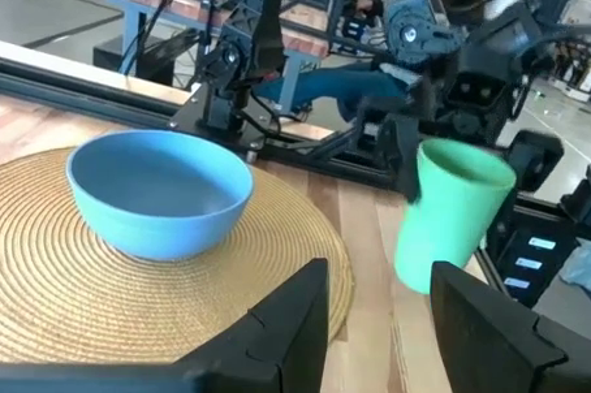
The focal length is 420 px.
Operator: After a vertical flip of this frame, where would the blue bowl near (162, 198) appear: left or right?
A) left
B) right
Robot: A
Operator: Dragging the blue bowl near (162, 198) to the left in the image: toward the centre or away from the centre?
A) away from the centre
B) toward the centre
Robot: A
